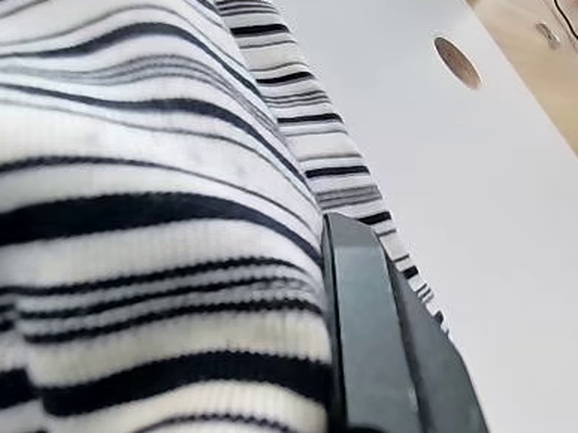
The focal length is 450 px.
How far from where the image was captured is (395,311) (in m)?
0.066

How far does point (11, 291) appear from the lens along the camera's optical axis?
2.55 inches

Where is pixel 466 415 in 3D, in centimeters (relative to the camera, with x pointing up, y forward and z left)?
(-2.6, 5.9, -2.3)

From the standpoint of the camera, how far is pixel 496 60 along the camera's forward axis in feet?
1.246

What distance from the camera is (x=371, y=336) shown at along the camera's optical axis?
6.3 centimetres

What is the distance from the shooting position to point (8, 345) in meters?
0.067

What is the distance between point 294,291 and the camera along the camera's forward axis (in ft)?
0.208

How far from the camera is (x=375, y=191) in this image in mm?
154

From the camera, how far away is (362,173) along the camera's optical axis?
6.02 inches

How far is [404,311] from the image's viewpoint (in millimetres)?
66
